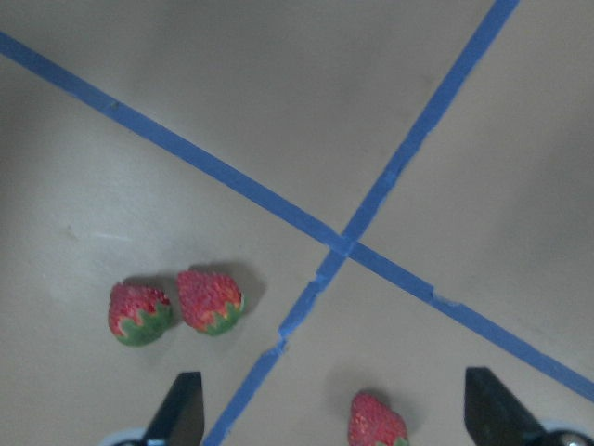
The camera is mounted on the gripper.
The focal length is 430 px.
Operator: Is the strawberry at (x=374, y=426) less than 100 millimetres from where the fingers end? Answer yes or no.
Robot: yes
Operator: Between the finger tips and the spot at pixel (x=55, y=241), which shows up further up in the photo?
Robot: the spot at pixel (x=55, y=241)
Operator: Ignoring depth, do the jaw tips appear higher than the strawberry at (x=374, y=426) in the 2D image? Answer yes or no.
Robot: yes
